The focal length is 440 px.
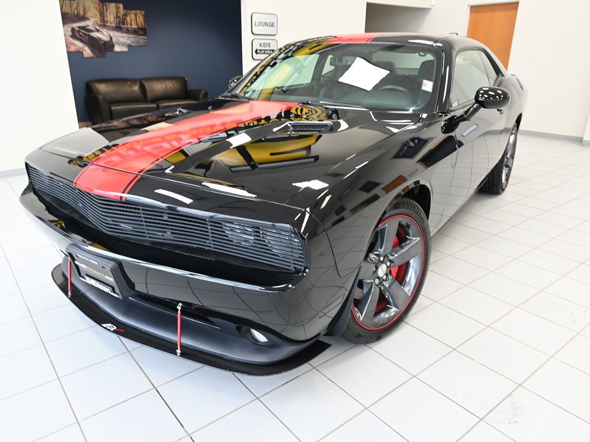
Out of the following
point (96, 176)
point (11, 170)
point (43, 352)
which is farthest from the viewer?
point (11, 170)

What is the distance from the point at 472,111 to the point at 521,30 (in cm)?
586

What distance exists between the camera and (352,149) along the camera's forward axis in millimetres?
1542

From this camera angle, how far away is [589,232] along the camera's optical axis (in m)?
3.23

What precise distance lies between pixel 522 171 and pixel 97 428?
4.75 meters

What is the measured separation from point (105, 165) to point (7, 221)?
2358 mm

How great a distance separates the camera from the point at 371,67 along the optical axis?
2317 mm

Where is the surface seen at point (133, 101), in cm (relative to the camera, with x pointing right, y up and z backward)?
(-288, 213, -780)

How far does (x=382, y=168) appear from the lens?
151 centimetres

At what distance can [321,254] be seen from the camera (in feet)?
4.06

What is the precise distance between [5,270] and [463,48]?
9.64ft

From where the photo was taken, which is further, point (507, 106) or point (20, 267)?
point (507, 106)

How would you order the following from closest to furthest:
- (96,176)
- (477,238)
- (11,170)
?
(96,176)
(477,238)
(11,170)

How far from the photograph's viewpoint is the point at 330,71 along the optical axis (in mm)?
2401

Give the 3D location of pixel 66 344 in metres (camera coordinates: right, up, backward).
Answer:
(-0.98, -0.53, -1.87)

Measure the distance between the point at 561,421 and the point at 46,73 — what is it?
521 centimetres

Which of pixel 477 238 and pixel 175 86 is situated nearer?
pixel 477 238

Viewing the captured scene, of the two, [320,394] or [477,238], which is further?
[477,238]

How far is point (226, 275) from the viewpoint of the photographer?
1.26m

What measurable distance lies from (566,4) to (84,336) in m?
7.59

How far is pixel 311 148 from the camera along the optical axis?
1.53 meters

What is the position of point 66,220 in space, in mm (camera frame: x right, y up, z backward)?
(-861, 3, -1643)

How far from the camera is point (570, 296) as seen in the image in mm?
2352
